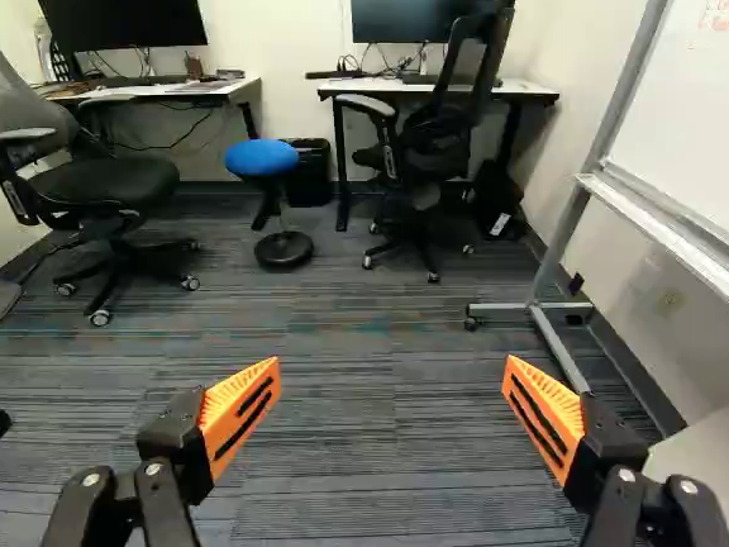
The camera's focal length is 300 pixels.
[INFO] the blue stool near (261, 157) z distance from camera: 134 cm
[INFO] distance from camera to point (373, 494): 80 cm
[INFO] direct distance the blue stool near (261, 157)–the black chair near (417, 146): 66 cm
[INFO] depth at the black chair near (417, 146): 130 cm
